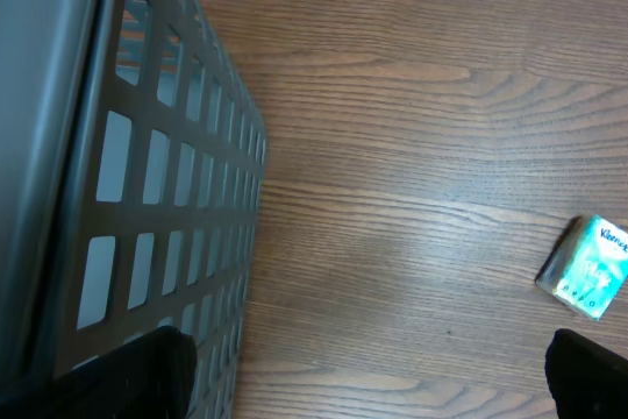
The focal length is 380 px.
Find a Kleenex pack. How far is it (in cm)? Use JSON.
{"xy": [592, 262], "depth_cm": 30.6}
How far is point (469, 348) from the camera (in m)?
0.336
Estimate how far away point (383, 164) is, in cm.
34.2
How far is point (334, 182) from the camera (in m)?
0.342
